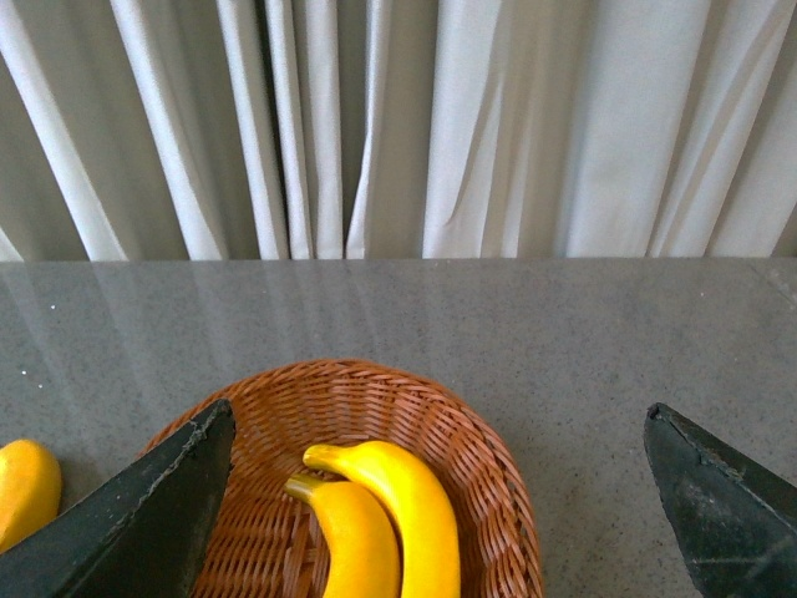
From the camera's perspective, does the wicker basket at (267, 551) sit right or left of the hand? left
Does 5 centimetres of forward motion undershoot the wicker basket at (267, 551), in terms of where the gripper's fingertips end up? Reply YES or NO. YES
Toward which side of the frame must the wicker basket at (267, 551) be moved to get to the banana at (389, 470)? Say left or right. right
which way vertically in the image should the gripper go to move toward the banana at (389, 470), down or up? down
